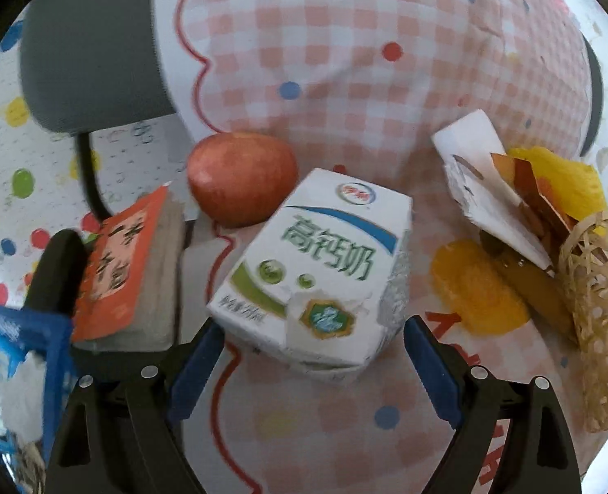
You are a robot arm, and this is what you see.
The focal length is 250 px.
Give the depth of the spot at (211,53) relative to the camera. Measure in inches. 4.7
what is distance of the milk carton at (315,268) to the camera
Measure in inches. 4.3
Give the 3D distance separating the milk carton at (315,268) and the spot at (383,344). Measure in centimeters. 4.5
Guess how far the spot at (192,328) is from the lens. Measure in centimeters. 12.6
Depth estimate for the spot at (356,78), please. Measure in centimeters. 14.6
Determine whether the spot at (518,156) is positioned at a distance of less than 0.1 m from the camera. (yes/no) No.
